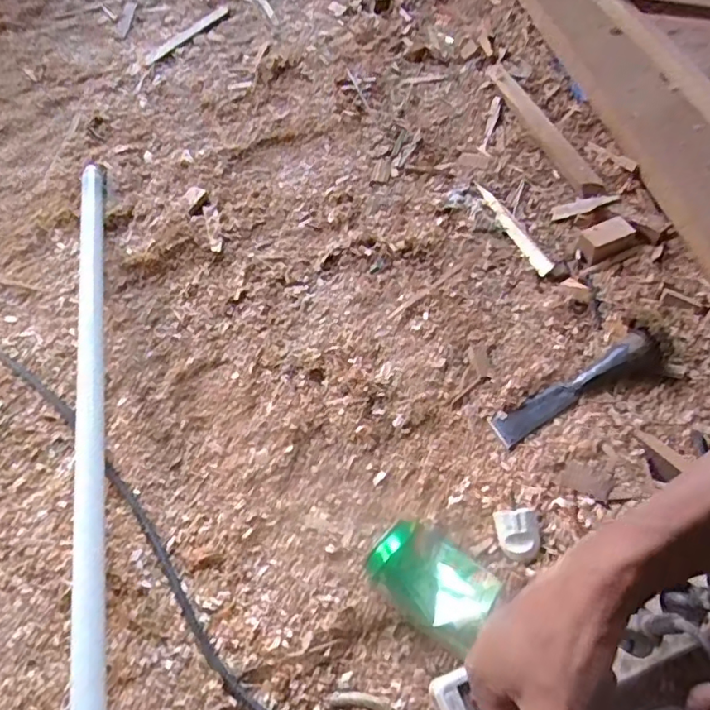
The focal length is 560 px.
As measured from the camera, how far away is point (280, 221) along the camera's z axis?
0.731m

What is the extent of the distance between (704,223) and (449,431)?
0.375m

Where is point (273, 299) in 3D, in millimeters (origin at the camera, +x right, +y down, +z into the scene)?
(-95, -64, 654)

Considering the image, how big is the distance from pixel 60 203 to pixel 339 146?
0.382 m

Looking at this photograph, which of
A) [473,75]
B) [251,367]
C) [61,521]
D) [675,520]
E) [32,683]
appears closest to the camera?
[675,520]

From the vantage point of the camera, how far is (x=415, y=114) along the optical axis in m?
0.816

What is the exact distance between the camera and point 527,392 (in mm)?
566

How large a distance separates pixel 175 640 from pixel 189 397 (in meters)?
0.235

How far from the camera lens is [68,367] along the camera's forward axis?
2.023 feet

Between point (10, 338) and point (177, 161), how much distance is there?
12.72 inches

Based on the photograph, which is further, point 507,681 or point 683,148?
point 683,148

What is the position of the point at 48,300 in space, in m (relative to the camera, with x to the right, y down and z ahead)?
(-0.366, -0.065, 0.669)

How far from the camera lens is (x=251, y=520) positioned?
52.3cm

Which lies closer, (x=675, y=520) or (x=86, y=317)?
(x=675, y=520)

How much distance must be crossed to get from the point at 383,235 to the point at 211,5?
693 millimetres

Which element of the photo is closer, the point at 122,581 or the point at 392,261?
the point at 122,581

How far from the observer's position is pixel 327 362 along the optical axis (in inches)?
23.84

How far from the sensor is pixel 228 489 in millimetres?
541

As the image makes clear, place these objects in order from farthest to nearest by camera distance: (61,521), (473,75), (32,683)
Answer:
(473,75)
(61,521)
(32,683)

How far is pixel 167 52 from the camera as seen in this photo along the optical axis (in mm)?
969

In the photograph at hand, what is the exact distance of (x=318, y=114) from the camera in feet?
2.712

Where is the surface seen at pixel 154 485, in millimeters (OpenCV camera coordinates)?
(-198, 128, 551)

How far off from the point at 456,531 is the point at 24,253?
61.9 cm
